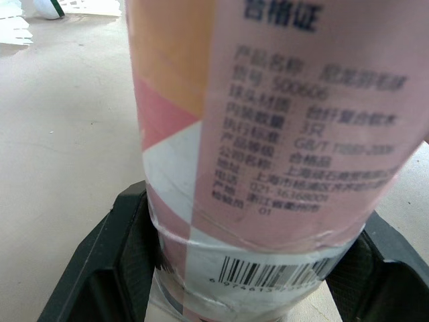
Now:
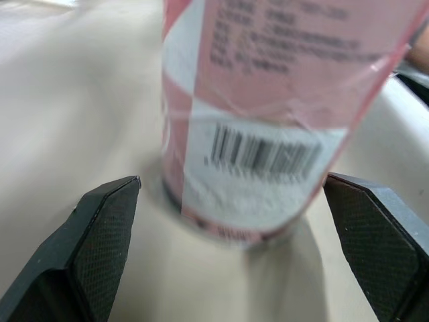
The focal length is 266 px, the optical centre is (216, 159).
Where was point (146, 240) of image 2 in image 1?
out of view
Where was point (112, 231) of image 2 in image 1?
on the gripper
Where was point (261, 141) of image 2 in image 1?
moved
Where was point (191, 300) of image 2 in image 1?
out of view
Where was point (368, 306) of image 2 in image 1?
out of view
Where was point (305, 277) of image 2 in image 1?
out of view
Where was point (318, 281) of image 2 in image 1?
out of view
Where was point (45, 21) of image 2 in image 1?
out of view
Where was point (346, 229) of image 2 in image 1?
on the gripper
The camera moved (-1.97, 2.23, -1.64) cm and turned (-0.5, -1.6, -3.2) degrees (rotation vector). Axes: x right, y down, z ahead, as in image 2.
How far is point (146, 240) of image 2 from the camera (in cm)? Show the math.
In image 1: out of view, so can't triangulate
Estimated depth ≈ 8.8 cm
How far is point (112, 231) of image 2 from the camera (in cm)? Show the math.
In image 1: it moves with the camera, so can't triangulate
Estimated depth ≈ 7.3 cm
